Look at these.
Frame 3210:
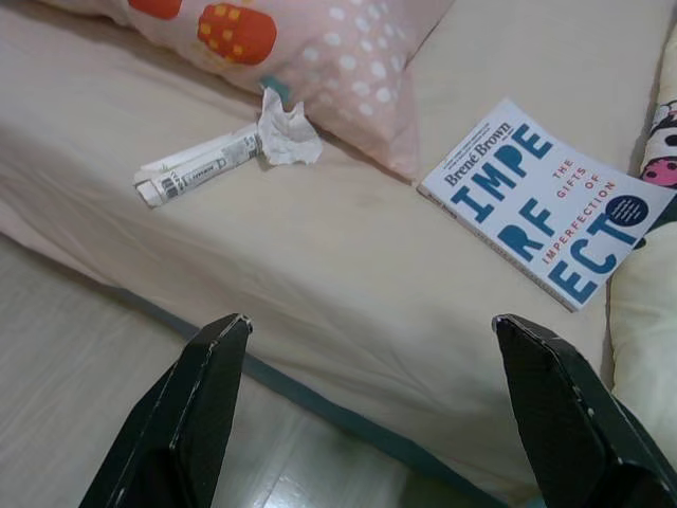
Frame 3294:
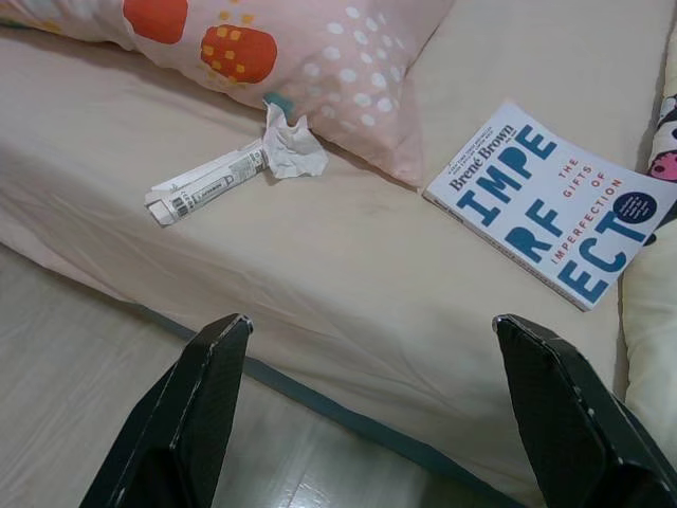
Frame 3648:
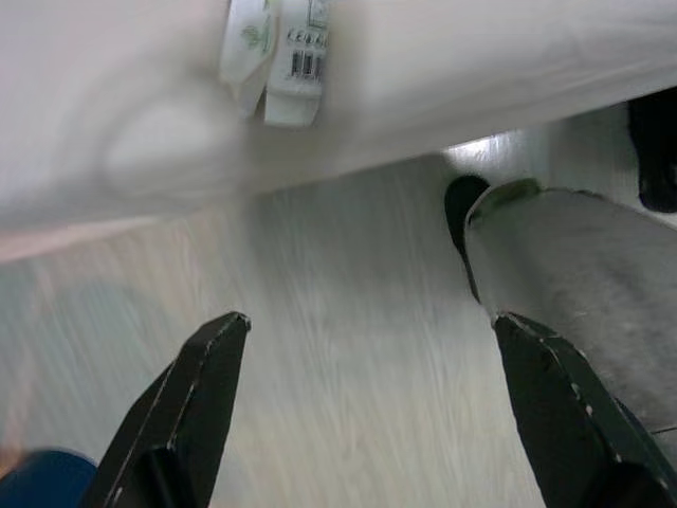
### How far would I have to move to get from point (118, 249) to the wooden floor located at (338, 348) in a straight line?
38.5 centimeters

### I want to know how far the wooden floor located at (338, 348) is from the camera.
Looks like 68.3 centimeters.

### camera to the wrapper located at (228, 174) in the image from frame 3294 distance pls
About 42.9 centimeters.

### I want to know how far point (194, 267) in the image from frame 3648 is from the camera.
Close to 67.0 centimeters.

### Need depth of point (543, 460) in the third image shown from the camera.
8.4 centimeters from the camera.

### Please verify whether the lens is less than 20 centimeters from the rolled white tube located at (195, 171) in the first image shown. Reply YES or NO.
NO

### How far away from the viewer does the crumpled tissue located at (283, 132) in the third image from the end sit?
Close to 44.0 centimeters.

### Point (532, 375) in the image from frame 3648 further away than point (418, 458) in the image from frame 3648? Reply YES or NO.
NO

